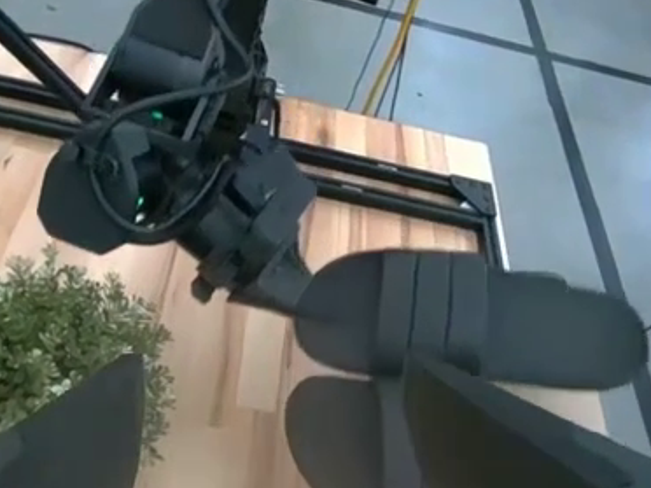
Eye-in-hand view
the held slide at (461, 315) distance from viewpoint:
0.4 m.
true distance the held slide at (461, 315) to the spot at pixel (630, 32):
3.6 m.
camera range to the spot at pixel (630, 32):
3.5 m.
depth to the spot at pixel (623, 268):
2.3 m.
the spot at pixel (616, 186) distance from viewpoint:
2.6 m.
